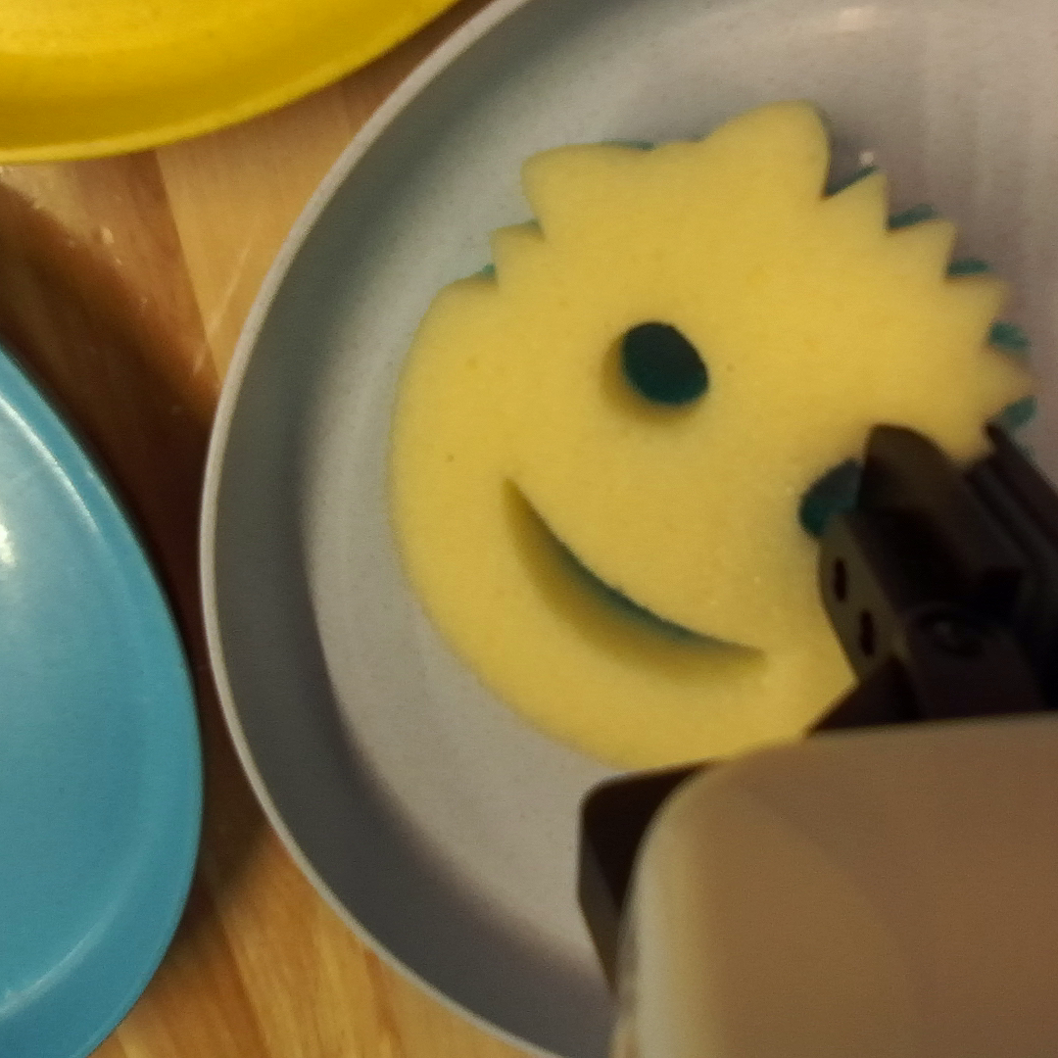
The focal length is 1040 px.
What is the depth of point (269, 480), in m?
0.194
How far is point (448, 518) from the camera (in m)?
0.167
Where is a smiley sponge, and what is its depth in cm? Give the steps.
Position in the image: (649, 383)
Opposite edges: (512, 706), (824, 192)
Size in pixels = √((824 − 512)² + (706 − 192)²) = 601 px
True size ≈ 9.2 cm
Distance from the camera = focal length × true size / size in pixels = 1040 × 9.2 / 601 = 15.9 cm
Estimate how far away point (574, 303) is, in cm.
15.3
